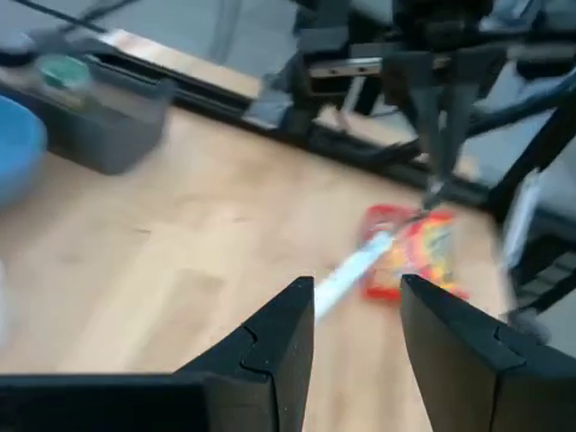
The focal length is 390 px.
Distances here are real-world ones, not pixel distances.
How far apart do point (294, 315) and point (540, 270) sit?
76.0 centimetres

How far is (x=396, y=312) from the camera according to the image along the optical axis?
0.455 meters

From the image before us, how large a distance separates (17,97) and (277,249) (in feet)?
1.095

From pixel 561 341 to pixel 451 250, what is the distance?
5.096 ft

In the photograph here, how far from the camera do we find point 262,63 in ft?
8.776

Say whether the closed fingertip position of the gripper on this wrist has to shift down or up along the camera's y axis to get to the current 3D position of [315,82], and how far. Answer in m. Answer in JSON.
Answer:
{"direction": "up", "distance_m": 0.115}

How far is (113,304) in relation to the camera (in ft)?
1.257

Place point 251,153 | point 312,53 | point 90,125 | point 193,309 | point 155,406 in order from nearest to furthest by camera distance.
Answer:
1. point 155,406
2. point 312,53
3. point 193,309
4. point 90,125
5. point 251,153

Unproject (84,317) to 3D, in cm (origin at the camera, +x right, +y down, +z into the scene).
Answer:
(-18.5, 9.3, 36.8)

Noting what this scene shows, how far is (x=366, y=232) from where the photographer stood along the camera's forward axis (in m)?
0.513

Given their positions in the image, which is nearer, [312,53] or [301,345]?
[301,345]

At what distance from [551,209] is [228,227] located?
0.594 meters

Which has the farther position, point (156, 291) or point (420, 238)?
point (420, 238)

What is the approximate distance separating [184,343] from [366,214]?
0.289 m

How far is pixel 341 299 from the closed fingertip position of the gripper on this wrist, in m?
0.354

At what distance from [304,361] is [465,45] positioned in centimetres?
23.5

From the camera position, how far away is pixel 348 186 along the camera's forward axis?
0.607 meters

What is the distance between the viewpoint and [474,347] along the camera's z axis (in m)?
0.063

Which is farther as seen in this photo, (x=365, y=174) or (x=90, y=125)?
(x=365, y=174)

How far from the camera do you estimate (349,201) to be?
1.913 feet

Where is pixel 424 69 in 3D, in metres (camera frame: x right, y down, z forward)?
(0.084, -0.091, 0.234)

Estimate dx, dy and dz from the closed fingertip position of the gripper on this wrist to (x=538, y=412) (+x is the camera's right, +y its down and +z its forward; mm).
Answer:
(13, 5, -61)

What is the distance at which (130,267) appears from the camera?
416 mm

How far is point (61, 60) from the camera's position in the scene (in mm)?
447

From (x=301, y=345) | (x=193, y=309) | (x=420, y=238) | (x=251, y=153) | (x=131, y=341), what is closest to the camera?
(x=301, y=345)

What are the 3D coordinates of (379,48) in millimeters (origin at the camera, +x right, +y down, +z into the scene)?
(62, -113, 259)

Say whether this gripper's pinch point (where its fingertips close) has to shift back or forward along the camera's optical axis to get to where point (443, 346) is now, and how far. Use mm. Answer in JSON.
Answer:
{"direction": "back", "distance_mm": 33}
